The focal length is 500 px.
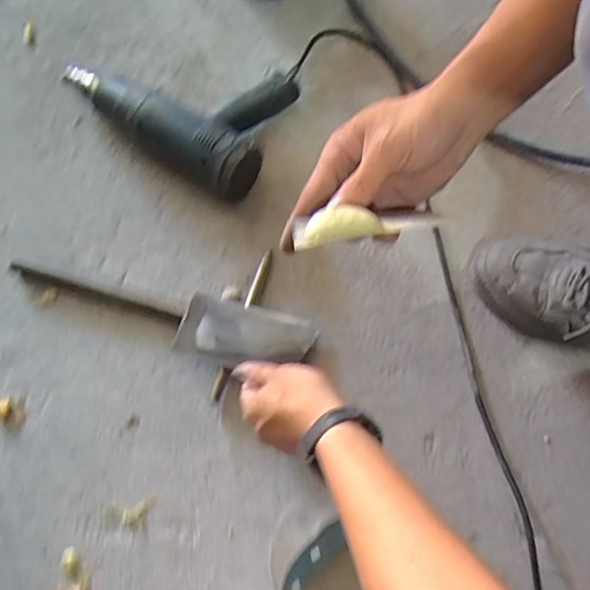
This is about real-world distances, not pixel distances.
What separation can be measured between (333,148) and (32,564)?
476 millimetres

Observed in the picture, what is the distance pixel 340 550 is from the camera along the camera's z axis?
1.590 feet

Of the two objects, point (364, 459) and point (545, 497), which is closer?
point (364, 459)

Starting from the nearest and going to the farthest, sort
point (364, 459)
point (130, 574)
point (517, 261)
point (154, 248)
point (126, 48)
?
point (364, 459)
point (130, 574)
point (517, 261)
point (154, 248)
point (126, 48)

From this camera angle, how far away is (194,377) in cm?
53.3

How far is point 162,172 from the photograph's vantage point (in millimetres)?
598

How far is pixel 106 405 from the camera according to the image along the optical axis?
0.533 m

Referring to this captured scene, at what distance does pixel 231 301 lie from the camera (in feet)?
1.814

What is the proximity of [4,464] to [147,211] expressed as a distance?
31.5 cm

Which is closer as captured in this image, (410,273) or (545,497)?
(545,497)

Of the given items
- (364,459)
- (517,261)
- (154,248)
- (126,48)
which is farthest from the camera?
(126,48)

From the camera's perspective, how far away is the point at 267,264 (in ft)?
1.866

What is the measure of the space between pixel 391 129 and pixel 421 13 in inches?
20.92

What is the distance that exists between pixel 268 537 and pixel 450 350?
27.1 centimetres

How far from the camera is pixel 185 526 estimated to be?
0.495m

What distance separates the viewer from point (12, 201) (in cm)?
60.2

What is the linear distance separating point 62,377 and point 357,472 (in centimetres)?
36.5

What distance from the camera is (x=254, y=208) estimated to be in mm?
605

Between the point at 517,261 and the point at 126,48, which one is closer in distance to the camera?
the point at 517,261

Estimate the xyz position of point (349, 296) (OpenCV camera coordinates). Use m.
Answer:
(0.062, 0.002, 0.569)

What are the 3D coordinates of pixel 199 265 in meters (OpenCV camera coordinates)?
(-0.110, -0.035, 0.579)

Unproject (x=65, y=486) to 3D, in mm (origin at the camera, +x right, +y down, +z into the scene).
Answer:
(-233, 195, 507)

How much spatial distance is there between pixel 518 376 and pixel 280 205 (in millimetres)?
335
